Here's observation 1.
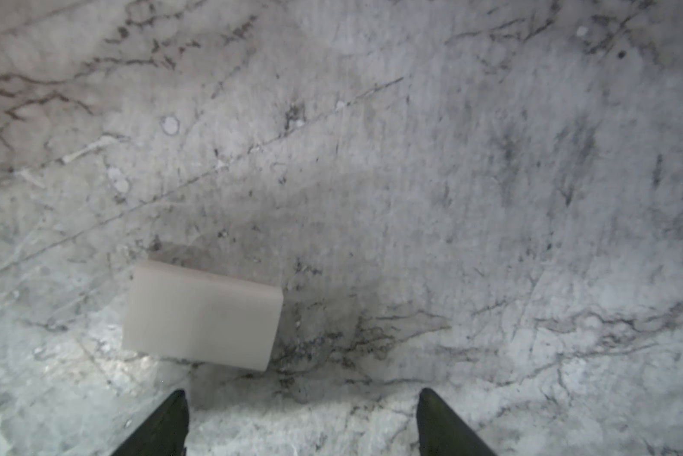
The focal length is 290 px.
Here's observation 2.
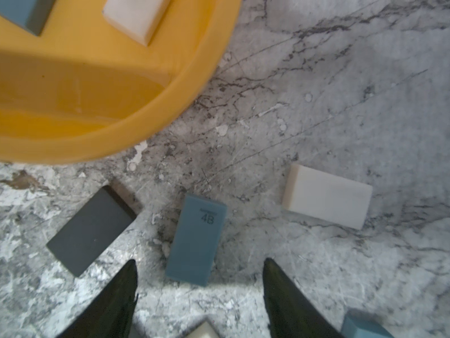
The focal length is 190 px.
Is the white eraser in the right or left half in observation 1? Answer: left
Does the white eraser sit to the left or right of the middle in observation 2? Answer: right
